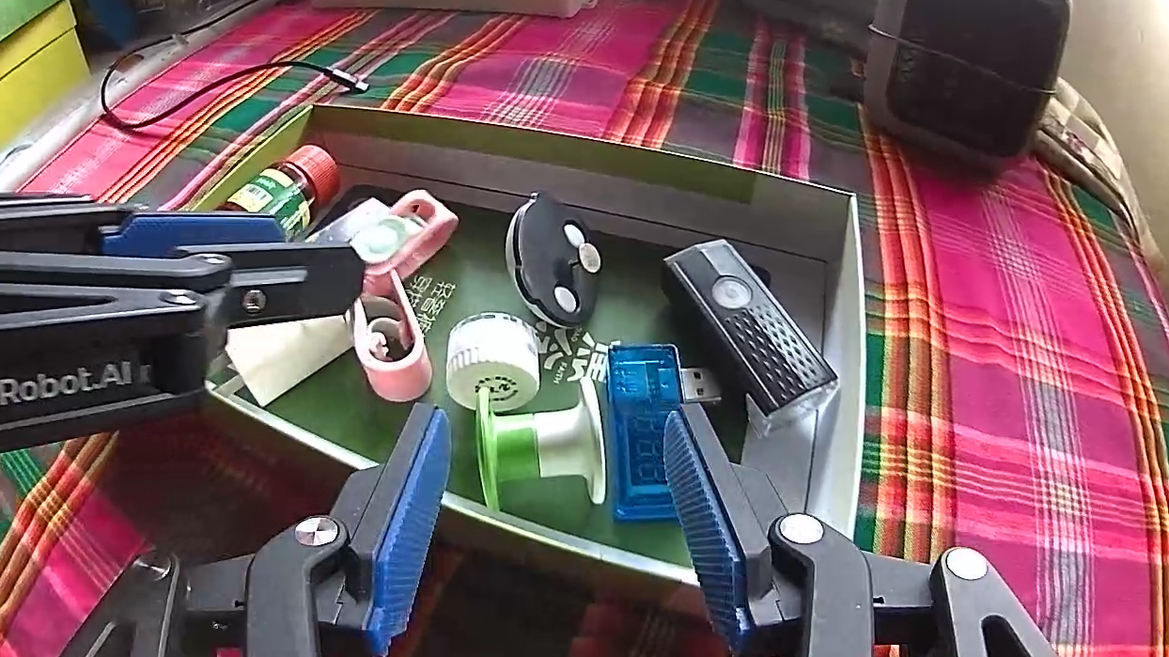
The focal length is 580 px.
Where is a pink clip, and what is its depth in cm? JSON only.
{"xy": [385, 328], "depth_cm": 18.2}
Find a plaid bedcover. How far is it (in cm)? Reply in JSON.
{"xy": [1033, 426], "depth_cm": 15.9}
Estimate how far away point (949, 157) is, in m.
0.28
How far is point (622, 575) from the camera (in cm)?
11.6
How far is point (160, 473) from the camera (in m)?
0.16
